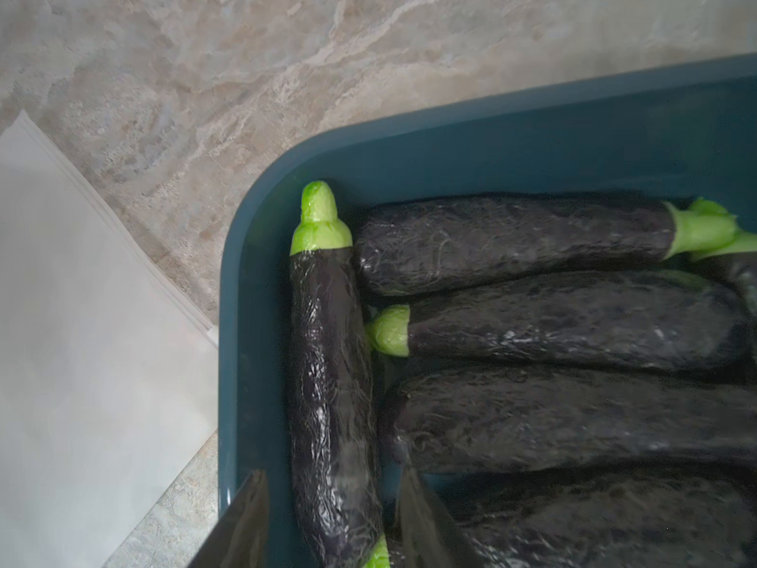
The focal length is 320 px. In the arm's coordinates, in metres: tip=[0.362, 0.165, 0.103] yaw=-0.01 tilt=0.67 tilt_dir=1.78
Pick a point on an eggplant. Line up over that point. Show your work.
Eggplant: pixel (665, 320)
Going straight down, the gripper lands at: (350, 448)
Gap right in the picture ≈ 0.126 m
Gap up in the picture ≈ 0.048 m
Picture right, in the arm's axes = (cos(yaw), sin(yaw)) = (cos(-0.01), sin(-0.01)) = (1.000, -0.010)
Picture up, in the arm's axes = (-sin(yaw), cos(yaw)) = (0.010, 1.000)
Move = gap right · picture right + gap up · picture up = 0.126 · (1.000, -0.010) + 0.048 · (0.010, 1.000) = (0.126, 0.047) m
New position = tip + move = (0.362, 0.165) + (0.126, 0.047) = (0.488, 0.212) m
Length of the move = √(0.126² + 0.047²) = 0.134 m
Lined up before moving (within 0.02 m)? 0.134 ≥ 0.02, so no
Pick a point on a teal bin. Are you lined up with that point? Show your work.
Teal bin: pixel (698, 128)
Going straight down, the gripper lands at: (350, 448)
Gap right in the picture ≈ 0.137 m
Gap up in the picture ≈ 0.117 m
Picture right, in the arm's axes = (cos(yaw), sin(yaw)) = (cos(-0.01), sin(-0.01)) = (1.000, -0.010)
Picture up, in the arm's axes = (-sin(yaw), cos(yaw)) = (0.010, 1.000)
Move = gap right · picture right + gap up · picture up = 0.137 · (1.000, -0.010) + 0.117 · (0.010, 1.000) = (0.138, 0.116) m
New position = tip + move = (0.362, 0.165) + (0.138, 0.116) = (0.500, 0.281) m
Length of the move = √(0.138² + 0.116²) = 0.180 m
Lined up (within 0.02 m)? 0.180 ≥ 0.02, so no
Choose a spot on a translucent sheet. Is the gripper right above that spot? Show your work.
Translucent sheet: pixel (76, 402)
Going straight down, the gripper lands at: (350, 448)
Gap right in the picture ≈ -0.181 m
Gap up in the picture ≈ 0.007 m
Picture right, in the arm's axes = (cos(yaw), sin(yaw)) = (cos(-0.01), sin(-0.01)) = (1.000, -0.010)
Picture up, in the arm's axes = (-sin(yaw), cos(yaw)) = (0.010, 1.000)
Move = gap right · picture right + gap up · picture up = -0.181 · (1.000, -0.010) + 0.007 · (0.010, 1.000) = (-0.181, 0.009) m
New position = tip + move = (0.362, 0.165) + (-0.181, 0.009) = (0.181, 0.174) m
Length of the move = √((-0.181)² + 0.009²) = 0.181 m
Lined up (within 0.02 m)? 0.181 ≥ 0.02, so no
